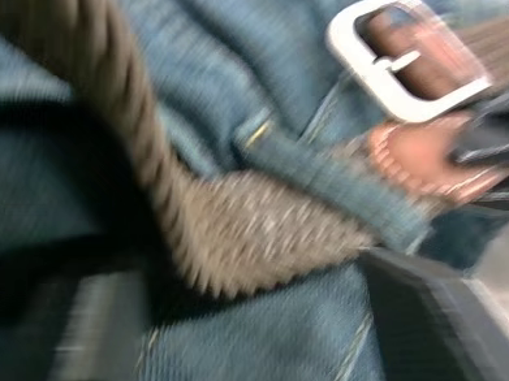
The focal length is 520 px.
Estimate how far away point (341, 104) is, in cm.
14.1
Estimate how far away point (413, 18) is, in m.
0.159
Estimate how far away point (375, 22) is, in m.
0.154
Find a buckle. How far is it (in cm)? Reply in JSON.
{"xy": [400, 105], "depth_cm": 14.5}
